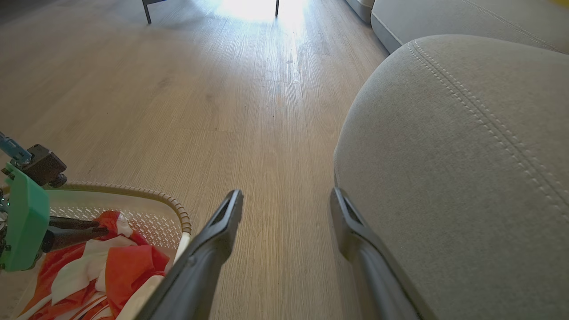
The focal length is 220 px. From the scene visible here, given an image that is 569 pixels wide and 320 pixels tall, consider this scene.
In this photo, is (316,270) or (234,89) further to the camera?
(234,89)

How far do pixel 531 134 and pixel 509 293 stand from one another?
10.2 centimetres

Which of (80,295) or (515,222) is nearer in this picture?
(515,222)

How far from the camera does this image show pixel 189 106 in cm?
66.3

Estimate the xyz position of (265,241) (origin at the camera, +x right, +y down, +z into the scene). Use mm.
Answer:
(-34, 152, 414)

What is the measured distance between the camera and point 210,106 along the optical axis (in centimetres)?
67.1

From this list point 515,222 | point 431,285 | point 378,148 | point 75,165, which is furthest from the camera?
point 75,165

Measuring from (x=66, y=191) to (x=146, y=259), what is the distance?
0.137 metres

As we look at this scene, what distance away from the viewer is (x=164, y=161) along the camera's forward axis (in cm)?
51.5

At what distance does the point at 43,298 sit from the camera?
0.863ft

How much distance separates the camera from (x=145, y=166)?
50.1 centimetres

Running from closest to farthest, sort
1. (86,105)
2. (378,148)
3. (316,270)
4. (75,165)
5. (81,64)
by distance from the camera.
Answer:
(378,148)
(316,270)
(75,165)
(86,105)
(81,64)

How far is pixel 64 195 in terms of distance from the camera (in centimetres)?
28.2

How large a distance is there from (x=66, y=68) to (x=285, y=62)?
31.11 inches

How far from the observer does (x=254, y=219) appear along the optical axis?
44.3 centimetres

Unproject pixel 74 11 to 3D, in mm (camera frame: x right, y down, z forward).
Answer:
(-1086, -775, 1091)

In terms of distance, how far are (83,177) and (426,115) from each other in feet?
2.052

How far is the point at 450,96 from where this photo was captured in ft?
0.620

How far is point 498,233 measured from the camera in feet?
0.436

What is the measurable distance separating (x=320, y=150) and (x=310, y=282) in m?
0.326

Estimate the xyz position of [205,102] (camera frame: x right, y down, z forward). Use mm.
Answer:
(-241, -178, 684)

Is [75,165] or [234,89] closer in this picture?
[75,165]

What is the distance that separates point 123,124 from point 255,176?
0.391m
